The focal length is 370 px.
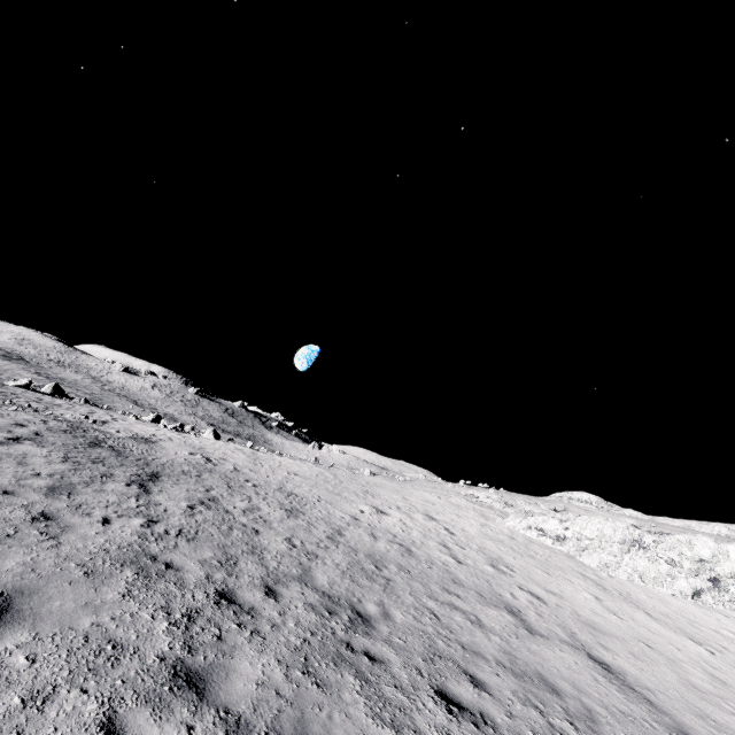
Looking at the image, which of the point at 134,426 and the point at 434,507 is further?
the point at 134,426

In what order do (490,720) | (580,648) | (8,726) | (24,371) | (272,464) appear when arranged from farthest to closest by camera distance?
(24,371) > (272,464) > (580,648) > (490,720) > (8,726)

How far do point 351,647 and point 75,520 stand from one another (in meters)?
6.20

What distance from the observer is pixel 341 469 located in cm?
3262

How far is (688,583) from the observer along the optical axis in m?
15.0

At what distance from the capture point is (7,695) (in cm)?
355

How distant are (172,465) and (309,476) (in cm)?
992

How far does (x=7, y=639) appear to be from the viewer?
13.7ft

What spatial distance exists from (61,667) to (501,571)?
13.9 m

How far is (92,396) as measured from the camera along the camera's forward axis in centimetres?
5491

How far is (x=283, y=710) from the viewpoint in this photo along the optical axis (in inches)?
179

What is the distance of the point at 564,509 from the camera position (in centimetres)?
2694

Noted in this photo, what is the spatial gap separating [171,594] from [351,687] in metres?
3.29

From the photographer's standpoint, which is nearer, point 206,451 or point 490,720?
point 490,720

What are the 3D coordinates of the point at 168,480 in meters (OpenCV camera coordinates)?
(-7.34, 4.17, 13.55)

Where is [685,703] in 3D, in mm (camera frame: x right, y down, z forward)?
(7142, 7555, 8266)

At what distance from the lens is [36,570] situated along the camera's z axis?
559cm

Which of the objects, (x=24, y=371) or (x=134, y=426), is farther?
(x=24, y=371)

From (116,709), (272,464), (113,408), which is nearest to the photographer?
(116,709)

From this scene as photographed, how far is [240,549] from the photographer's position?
30.0ft

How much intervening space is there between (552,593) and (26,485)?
16158mm

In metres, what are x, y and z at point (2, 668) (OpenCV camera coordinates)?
(-3.77, 3.12, 3.80)

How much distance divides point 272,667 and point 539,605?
32.5 ft
